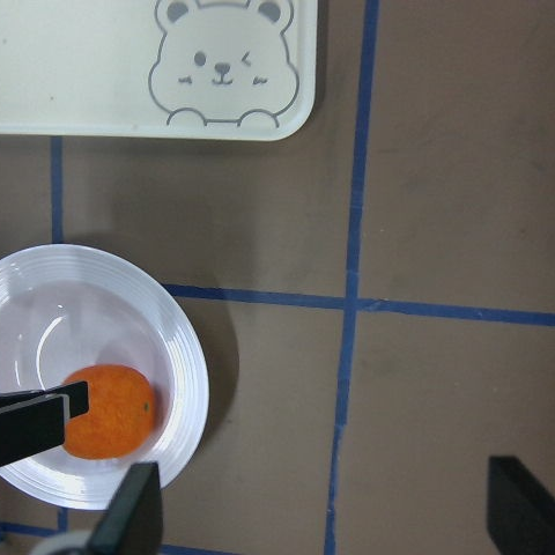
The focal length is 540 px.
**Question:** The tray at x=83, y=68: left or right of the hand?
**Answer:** Left

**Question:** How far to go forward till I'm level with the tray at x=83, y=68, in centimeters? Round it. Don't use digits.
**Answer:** Twenty-eight centimetres

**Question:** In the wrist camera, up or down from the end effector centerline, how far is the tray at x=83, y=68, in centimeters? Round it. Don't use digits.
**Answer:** Up: nineteen centimetres

